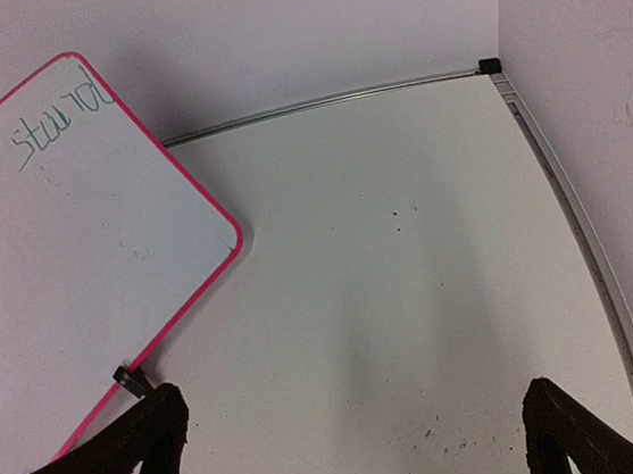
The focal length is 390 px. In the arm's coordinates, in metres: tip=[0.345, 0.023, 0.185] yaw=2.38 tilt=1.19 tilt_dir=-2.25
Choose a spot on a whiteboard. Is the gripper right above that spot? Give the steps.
Whiteboard: pixel (115, 240)
Going straight down, the gripper lands at: (414, 457)
Error right in the image ≈ -0.243 m
Error up in the image ≈ 0.159 m
Image right, in the arm's axes = (cos(yaw), sin(yaw)) = (cos(2.38), sin(2.38)) = (-0.724, 0.690)
Image up, in the arm's axes = (-sin(yaw), cos(yaw)) = (-0.690, -0.724)
Move = error right × image right + error up × image up = -0.243 × (-0.724, 0.690) + 0.159 × (-0.690, -0.724) = (0.066, -0.283) m
Target = tip + move = (0.345, 0.023) + (0.066, -0.283) = (0.411, -0.260) m
Length of the move = √(0.066² + (-0.283)²) = 0.291 m
Lined up (within 0.02 m)? 0.291 ≥ 0.02, so no
